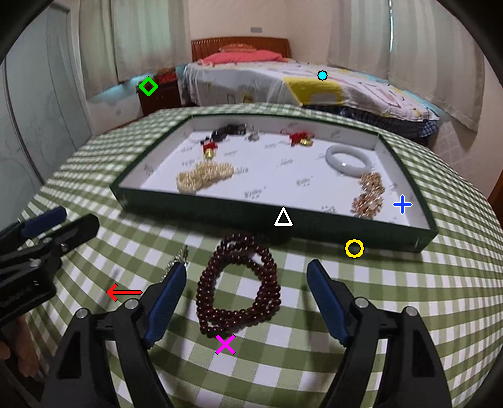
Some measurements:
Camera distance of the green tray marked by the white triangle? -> About 14 cm
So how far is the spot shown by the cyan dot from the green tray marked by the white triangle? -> About 81 cm
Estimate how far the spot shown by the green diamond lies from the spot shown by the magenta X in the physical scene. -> About 223 cm
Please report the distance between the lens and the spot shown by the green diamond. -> About 149 cm
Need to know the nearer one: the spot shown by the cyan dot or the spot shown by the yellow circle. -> The spot shown by the yellow circle
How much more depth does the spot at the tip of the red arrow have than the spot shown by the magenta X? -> About 2 cm
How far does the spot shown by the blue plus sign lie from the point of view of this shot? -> About 17 cm
